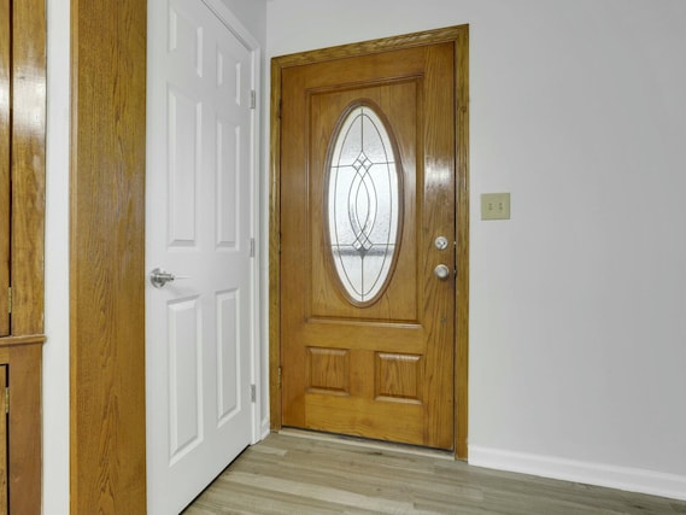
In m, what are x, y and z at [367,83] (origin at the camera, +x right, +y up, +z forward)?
(0.12, 0.87, 1.91)

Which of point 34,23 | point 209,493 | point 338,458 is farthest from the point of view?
point 338,458

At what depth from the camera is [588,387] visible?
5.42 feet

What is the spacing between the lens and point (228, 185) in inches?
66.5

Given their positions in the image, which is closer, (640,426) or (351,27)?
(640,426)

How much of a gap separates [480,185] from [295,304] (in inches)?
42.8

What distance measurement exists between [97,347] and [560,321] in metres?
1.75

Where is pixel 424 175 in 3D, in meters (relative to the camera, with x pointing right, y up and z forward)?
(0.39, 0.39, 1.84)

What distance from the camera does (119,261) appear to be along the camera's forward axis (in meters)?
1.11

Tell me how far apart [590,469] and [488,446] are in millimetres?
396

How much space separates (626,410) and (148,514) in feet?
6.11

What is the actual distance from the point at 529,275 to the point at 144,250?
5.09ft

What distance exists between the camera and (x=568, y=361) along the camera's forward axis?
65.9 inches

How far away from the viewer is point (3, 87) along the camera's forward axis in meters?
0.92

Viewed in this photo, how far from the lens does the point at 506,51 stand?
5.63 feet

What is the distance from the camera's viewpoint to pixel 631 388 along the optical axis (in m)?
1.61

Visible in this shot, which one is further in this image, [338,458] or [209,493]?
[338,458]

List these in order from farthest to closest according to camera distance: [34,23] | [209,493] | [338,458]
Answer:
[338,458] > [209,493] > [34,23]

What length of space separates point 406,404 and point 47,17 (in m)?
1.96

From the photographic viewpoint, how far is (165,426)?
1.30 metres

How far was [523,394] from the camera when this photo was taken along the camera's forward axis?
1721 mm

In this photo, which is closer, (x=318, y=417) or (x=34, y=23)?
(x=34, y=23)

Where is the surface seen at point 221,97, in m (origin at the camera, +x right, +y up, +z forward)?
(-0.53, 0.69, 1.62)
